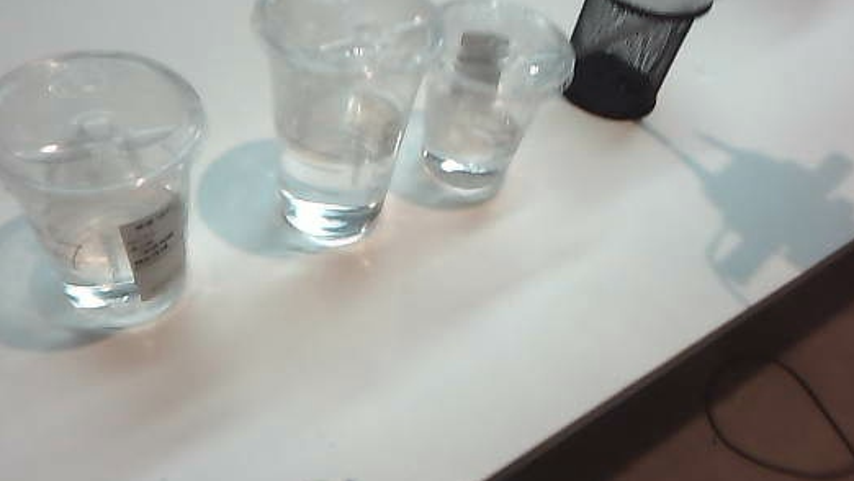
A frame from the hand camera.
The real-world width of the labelled cup at <90, 134> is close to 3.5 in.
The camera sees the white label sticker at a depth of 13.9 in.
The labelled cup at <90, 134> appears at a camera distance of 12.7 in.
Straight-line distance, the white label sticker at <152, 239> to the labelled cup at <90, 134>: 2.3 in.
